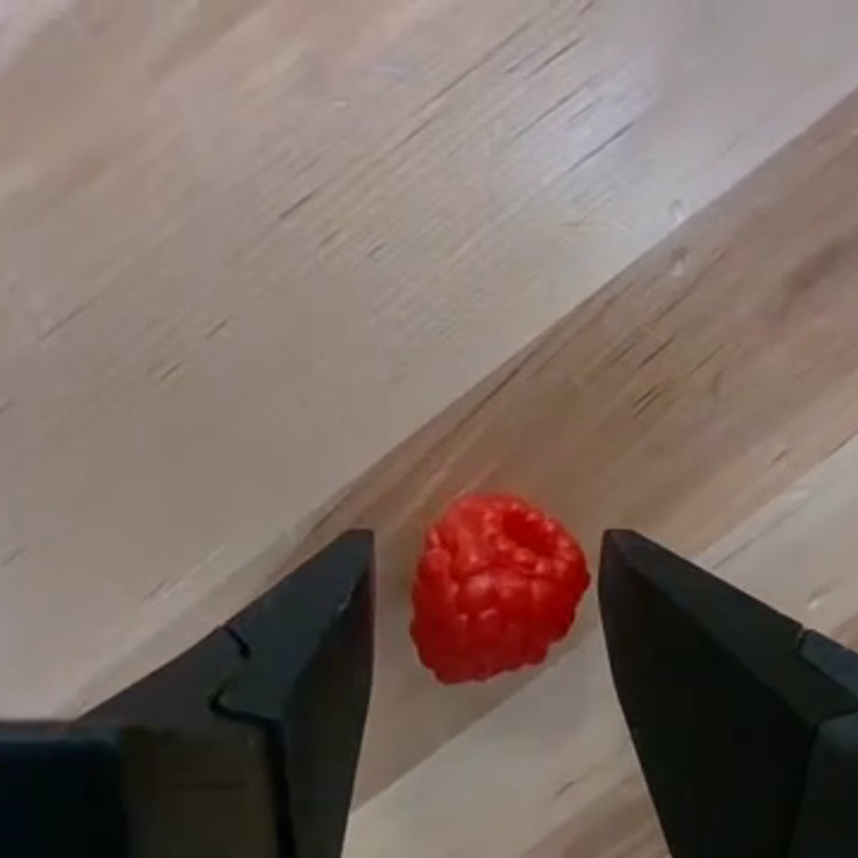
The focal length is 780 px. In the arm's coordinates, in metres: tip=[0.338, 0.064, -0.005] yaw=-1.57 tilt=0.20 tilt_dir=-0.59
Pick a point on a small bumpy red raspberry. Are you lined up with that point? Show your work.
Small bumpy red raspberry: at (496, 587)
Spot straight below the gripper: (503, 570)
Gap right in the picture ≈ -0.002 m
Gap up in the picture ≈ 0.000 m
Picture right, in the arm's axes = (cos(yaw), sin(yaw)) = (cos(-1.57), sin(-1.57)) = (0.001, -1.000)
Picture up, in the arm's axes = (-sin(yaw), cos(yaw)) = (1.000, 0.001)
Move = gap right · picture right + gap up · picture up = -0.002 · (0.001, -1.000) + 0.000 · (1.000, 0.001) = (0.000, 0.002) m
New position = tip + move = (0.338, 0.064) + (0.000, 0.002) = (0.338, 0.066) m
Length of the move = √(0.000² + 0.002²) = 0.002 m
Lined up (within 0.02 m)? 0.002 < 0.02, so yes
